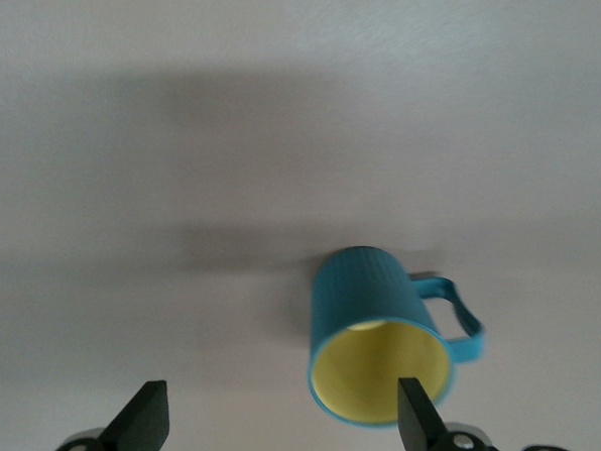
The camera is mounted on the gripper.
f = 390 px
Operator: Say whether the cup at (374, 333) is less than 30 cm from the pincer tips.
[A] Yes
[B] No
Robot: A
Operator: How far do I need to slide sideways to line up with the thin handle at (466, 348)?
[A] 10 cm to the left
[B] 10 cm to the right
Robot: B
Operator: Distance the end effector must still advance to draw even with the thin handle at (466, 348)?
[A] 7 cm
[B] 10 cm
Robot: A
